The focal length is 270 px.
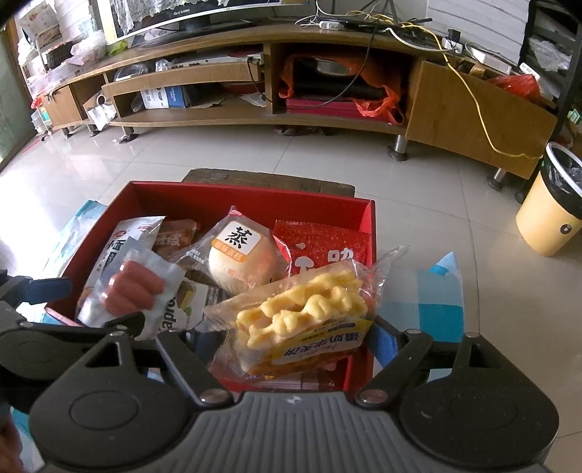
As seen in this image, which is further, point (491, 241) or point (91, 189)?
point (91, 189)

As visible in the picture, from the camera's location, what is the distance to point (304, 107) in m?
0.706

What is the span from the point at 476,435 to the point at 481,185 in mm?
969

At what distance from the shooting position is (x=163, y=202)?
11.43 inches

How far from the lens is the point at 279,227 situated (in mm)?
217

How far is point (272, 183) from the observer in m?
0.388

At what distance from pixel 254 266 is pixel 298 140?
763 mm

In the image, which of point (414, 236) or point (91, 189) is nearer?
point (414, 236)

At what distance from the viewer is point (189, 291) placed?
9.02 inches

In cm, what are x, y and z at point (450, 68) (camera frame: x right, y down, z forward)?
(37.5, -43.9, 45.3)

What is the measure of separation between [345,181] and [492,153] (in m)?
0.451

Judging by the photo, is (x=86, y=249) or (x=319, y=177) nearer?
(x=86, y=249)

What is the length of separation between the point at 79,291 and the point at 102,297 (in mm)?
73

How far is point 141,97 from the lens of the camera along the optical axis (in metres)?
0.860

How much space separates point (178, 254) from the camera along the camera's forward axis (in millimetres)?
234

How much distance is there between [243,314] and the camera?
0.378 ft

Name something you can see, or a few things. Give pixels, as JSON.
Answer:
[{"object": "clear yellow pastry bag", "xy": [302, 320]}]

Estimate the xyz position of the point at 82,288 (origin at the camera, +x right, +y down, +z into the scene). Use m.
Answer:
(-0.217, 0.036, 0.216)
